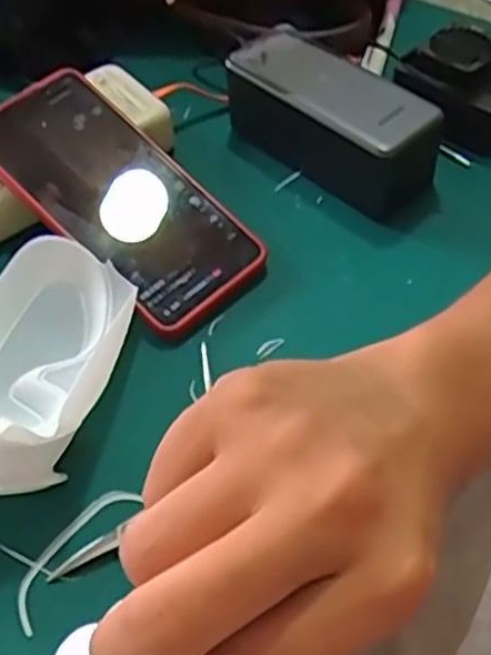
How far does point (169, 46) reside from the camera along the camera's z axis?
55.9 cm

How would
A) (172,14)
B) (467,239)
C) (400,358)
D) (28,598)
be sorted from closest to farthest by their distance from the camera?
(400,358) → (28,598) → (467,239) → (172,14)

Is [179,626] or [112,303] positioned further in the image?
[112,303]

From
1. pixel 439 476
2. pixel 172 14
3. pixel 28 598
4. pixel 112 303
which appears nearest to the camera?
pixel 439 476

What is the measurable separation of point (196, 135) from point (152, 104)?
0.036m

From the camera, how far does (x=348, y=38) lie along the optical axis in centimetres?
54.4

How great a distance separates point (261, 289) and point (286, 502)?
0.869ft

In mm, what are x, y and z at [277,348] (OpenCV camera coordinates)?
(17, 11, 400)

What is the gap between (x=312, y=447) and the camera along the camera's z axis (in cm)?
17.6

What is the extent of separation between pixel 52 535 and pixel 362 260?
220mm

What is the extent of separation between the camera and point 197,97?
1.675ft

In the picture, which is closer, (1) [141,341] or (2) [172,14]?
(1) [141,341]

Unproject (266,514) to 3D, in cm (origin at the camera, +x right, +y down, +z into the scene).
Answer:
(0.5, 4.0, 16.4)

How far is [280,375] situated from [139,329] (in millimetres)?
216

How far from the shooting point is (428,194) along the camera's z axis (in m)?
0.460

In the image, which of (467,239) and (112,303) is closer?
(112,303)

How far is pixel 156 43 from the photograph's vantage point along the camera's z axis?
56.2cm

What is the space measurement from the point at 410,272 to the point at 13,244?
0.221m

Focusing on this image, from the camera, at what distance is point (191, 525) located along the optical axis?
17.2cm

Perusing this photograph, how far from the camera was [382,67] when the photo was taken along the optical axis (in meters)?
0.509

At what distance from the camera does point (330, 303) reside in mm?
421

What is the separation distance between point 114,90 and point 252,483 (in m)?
0.365

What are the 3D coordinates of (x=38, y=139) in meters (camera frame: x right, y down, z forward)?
(-0.114, -0.103, 0.444)
